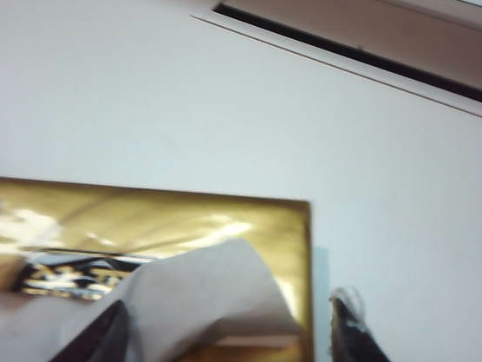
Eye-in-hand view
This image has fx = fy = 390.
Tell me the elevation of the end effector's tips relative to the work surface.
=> 3.1 in
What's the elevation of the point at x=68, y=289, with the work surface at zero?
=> 2.4 in
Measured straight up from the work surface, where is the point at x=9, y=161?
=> 0.0 in
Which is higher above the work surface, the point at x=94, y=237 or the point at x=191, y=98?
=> the point at x=94, y=237
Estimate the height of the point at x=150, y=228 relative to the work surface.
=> 2.4 in
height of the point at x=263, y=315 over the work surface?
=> 2.8 in
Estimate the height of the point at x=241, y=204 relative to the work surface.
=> 2.3 in
